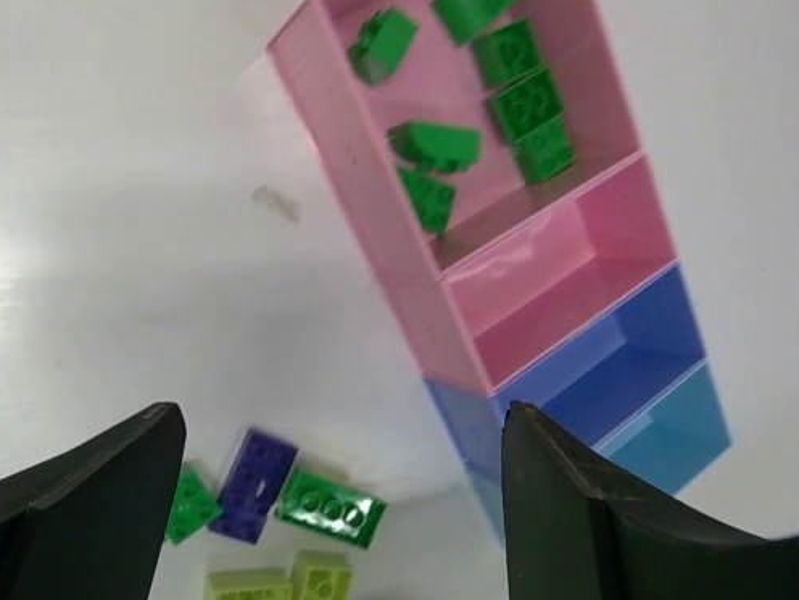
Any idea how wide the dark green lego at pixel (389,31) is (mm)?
27 millimeters
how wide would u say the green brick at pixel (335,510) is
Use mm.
30 millimeters
